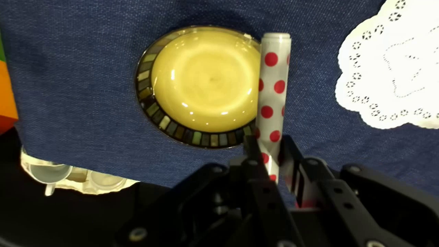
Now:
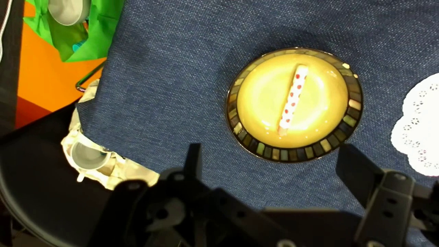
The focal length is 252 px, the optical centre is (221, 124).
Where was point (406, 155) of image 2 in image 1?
[358, 112]
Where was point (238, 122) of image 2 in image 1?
[165, 116]
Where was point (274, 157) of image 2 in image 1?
[213, 144]
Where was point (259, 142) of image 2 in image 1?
[194, 131]
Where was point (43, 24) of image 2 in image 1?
out of view
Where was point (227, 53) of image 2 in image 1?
[130, 43]
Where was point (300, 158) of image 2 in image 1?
[239, 140]
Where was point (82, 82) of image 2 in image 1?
hidden
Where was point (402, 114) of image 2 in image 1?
[341, 72]
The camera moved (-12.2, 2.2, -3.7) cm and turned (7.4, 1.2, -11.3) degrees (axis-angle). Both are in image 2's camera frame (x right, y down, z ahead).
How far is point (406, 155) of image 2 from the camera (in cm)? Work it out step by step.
In image 1: (358, 112)
Lens distortion: small
With the camera's turn undone = (358, 112) rotated by (-7.4, -1.2, 11.3) degrees = (349, 171)
Shift in x = 349 − 406 = -57 px
Pixels from centre = 349 − 221 = 128 px
Depth = (focal length × move right − pixels from centre × move ahead) / shift = (252 × (-12.2) − 128 × (-3.7)) / (-57) = (-3074.4 − (-473.6)) / (-57) = -2600.8 / (-57) = 45.6 cm
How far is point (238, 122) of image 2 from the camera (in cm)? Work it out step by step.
In image 1: (165, 116)
Lens distortion: small
With the camera's turn undone = (165, 116) rotated by (-7.4, -1.2, 11.3) degrees = (159, 137)
Shift in x = 159 − 238 = -79 px
Pixels from centre = 159 − 221 = -62 px
Depth = (focal length × move right − pixels from centre × move ahead) / shift = (252 × (-12.2) − (-62) × (-3.7)) / (-79) = (-3074.4 − 229.4) / (-79) = -3303.8 / (-79) = 41.8 cm
